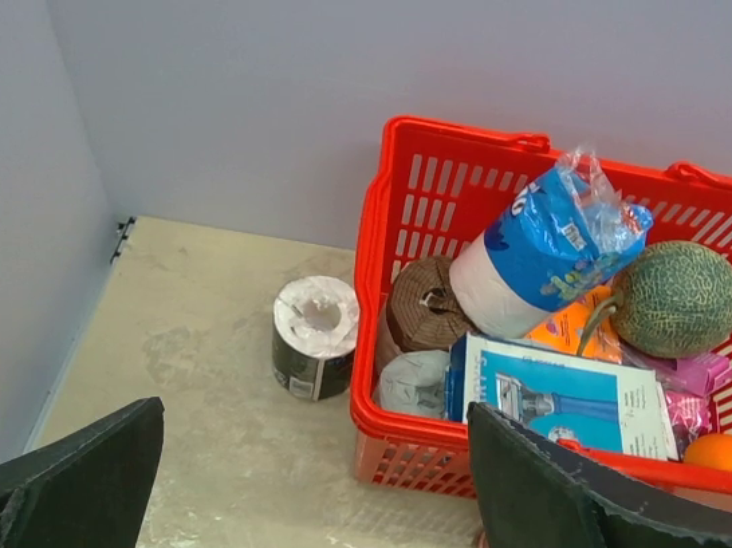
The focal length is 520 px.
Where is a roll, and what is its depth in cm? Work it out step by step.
Position in the image: (317, 314)
Opposite edges: (312, 400), (317, 276)
Size in the image = sqrt((317 - 312)**2 + (400 - 276)**2) = 124 px
Physical size ~ 13.5 cm
Depth = focal length * physical size / size in the image = 520 * 13.5 / 124 = 56.6 cm
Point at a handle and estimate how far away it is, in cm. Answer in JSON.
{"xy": [684, 170], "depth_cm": 50.0}
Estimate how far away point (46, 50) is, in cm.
49.0
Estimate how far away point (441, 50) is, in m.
0.48
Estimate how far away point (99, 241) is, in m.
0.66
